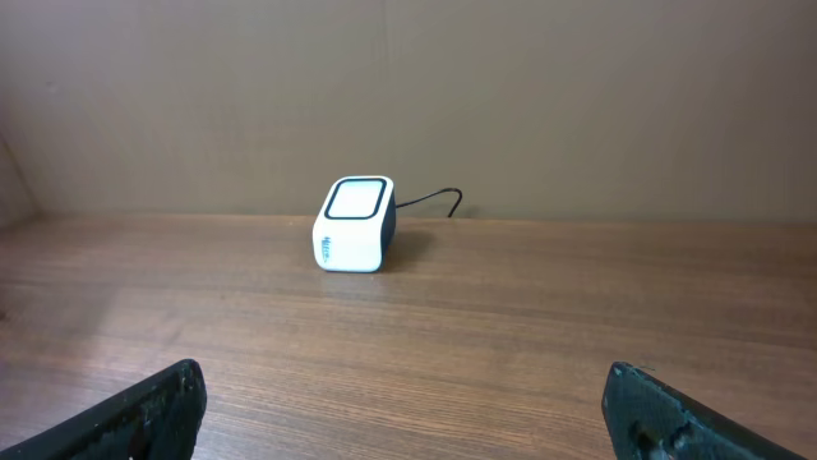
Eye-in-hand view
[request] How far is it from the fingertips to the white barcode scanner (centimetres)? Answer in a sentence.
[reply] I'd put it at 41.5 cm.
